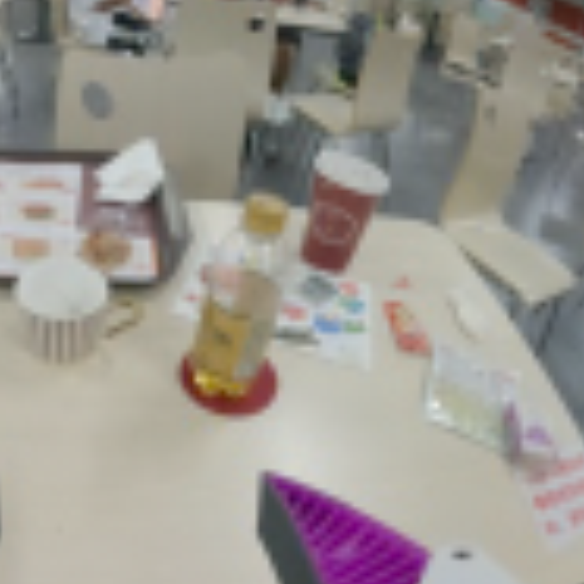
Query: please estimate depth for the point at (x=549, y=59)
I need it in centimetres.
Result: about 352.1 cm
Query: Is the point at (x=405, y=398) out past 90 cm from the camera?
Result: no
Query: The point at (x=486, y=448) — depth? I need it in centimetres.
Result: about 50.7 cm
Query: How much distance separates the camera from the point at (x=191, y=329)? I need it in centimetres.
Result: about 52.6 cm
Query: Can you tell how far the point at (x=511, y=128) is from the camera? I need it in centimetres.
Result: about 159.4 cm
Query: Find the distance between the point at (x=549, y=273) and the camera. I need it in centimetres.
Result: about 157.1 cm
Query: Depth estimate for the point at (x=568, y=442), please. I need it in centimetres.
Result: about 54.7 cm
